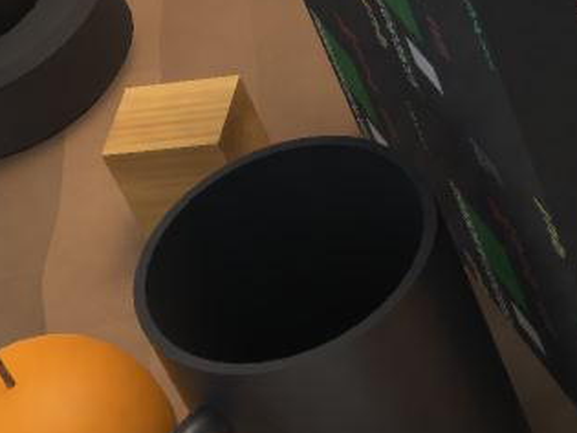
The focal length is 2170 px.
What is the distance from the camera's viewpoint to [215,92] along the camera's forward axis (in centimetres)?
66.2

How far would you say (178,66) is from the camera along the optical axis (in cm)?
74.8

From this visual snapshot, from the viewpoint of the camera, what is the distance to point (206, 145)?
64.7cm

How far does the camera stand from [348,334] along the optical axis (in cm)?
48.2

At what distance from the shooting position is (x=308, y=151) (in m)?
0.533

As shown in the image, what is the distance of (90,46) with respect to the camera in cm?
73.6

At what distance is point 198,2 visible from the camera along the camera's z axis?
2.528 ft

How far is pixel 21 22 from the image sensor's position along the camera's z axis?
2.414 feet

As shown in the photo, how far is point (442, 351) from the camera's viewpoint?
19.75 inches
